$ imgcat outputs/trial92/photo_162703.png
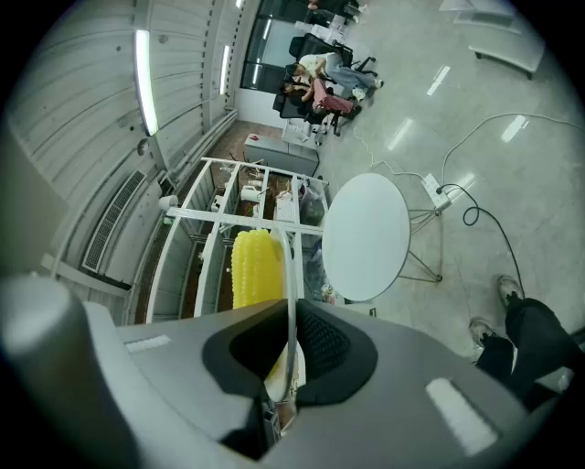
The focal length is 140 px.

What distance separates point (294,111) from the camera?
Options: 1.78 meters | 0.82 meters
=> 1.78 meters
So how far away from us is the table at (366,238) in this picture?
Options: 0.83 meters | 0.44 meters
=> 0.44 meters
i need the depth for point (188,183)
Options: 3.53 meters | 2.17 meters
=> 2.17 meters
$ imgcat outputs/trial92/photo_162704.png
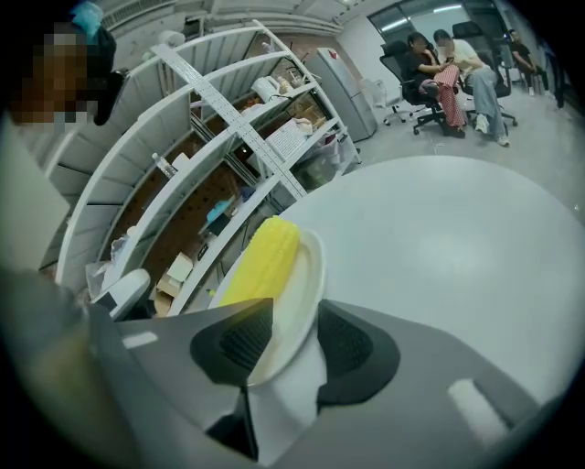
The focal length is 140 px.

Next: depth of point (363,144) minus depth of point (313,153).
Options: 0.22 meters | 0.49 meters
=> 0.49 meters
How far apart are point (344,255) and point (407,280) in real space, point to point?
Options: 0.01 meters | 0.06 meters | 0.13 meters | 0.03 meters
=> 0.06 meters
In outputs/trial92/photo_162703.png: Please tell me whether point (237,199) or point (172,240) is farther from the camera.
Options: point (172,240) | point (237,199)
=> point (237,199)
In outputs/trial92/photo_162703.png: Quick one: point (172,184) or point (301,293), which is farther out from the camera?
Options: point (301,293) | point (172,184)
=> point (172,184)
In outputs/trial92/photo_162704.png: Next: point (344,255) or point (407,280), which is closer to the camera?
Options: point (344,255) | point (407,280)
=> point (407,280)
